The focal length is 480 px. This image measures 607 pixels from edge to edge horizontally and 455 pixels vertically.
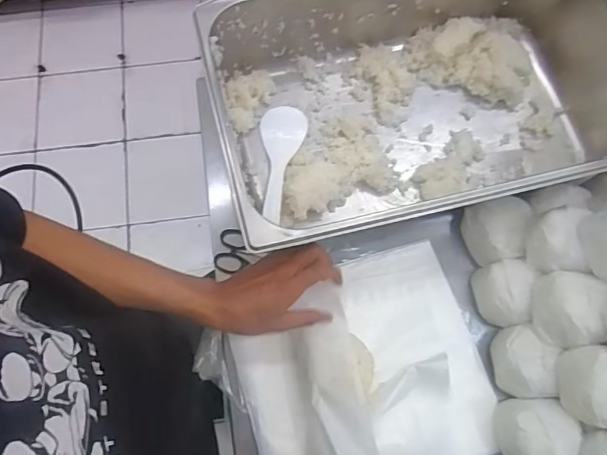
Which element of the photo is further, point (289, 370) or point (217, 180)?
point (217, 180)

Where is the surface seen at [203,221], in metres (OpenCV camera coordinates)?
(-0.317, -0.019, 1.513)

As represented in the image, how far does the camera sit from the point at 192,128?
159.2cm

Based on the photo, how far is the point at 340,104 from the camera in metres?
0.71

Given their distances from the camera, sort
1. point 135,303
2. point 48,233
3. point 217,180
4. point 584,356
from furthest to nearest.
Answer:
point 217,180 > point 584,356 > point 135,303 > point 48,233

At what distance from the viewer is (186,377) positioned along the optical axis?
60.3cm

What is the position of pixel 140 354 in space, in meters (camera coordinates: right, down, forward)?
(-0.203, 0.157, 0.596)

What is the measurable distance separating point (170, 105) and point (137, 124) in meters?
0.13

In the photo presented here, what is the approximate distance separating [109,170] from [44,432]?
142.6 cm

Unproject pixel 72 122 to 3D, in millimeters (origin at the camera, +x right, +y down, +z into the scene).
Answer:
(-809, -369, 1612)

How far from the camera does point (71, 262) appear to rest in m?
0.42

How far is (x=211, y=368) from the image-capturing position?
585mm

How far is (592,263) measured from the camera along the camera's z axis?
0.56 m

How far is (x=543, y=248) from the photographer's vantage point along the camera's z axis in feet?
1.93

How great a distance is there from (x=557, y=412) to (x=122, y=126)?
1486 mm

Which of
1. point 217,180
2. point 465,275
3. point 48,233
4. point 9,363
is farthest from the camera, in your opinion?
point 217,180

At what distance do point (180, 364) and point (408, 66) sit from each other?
0.53 meters

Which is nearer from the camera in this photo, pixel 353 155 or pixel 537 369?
pixel 537 369

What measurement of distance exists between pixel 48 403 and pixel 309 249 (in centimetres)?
31.4

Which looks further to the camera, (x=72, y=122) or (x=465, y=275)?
(x=72, y=122)

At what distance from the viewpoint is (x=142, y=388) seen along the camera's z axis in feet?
1.92

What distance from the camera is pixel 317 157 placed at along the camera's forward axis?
2.192 feet

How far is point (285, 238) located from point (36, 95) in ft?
5.12
